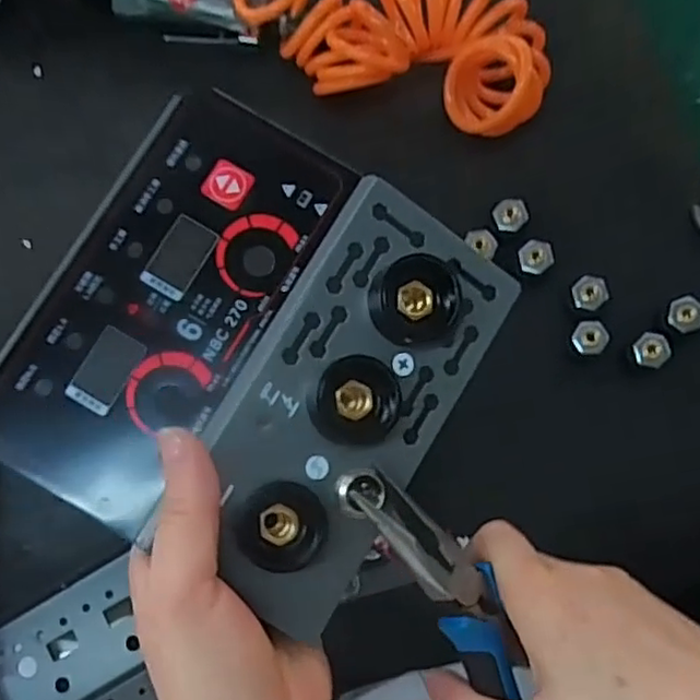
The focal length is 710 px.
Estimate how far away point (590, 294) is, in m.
0.488
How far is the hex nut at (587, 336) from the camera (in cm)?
48.7
